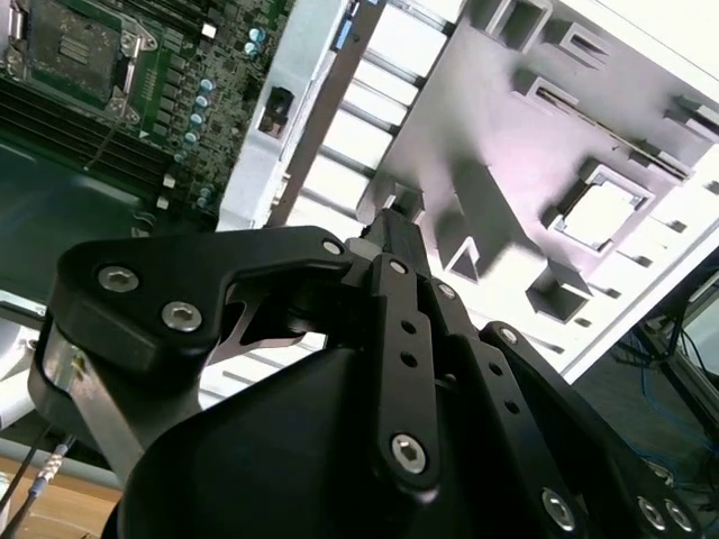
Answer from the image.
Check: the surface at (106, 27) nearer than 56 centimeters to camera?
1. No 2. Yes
2
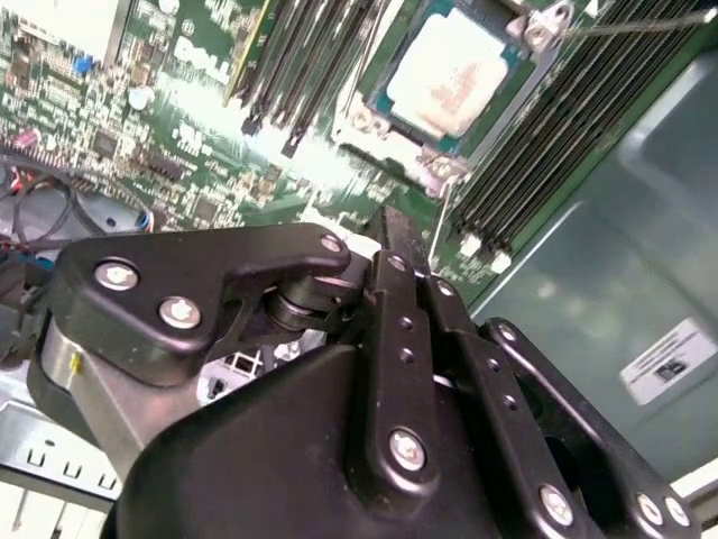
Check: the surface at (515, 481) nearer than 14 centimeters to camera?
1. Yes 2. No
1
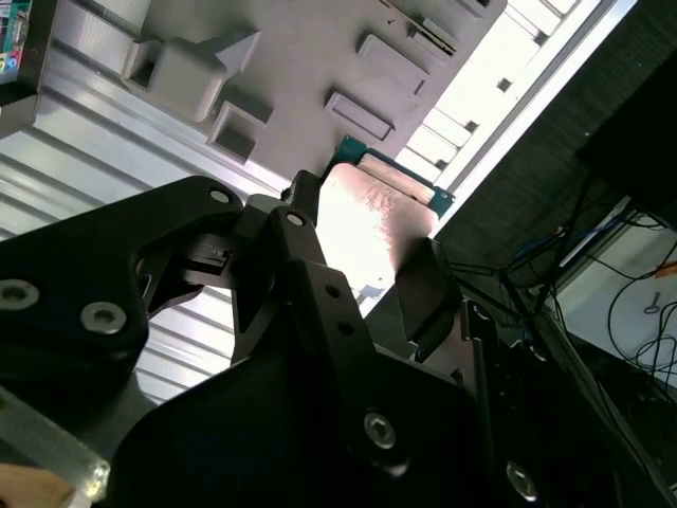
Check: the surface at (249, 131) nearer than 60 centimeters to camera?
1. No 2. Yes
2
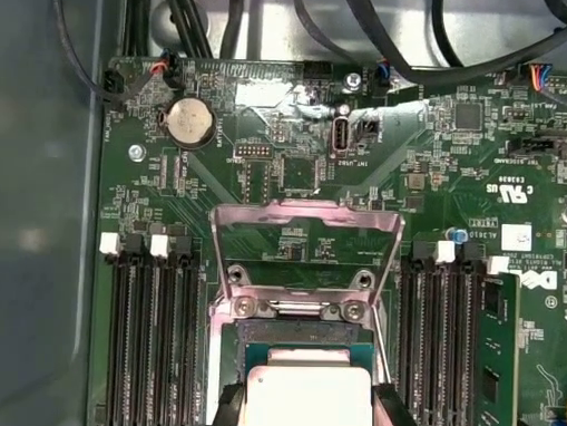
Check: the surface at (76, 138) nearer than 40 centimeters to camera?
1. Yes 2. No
1
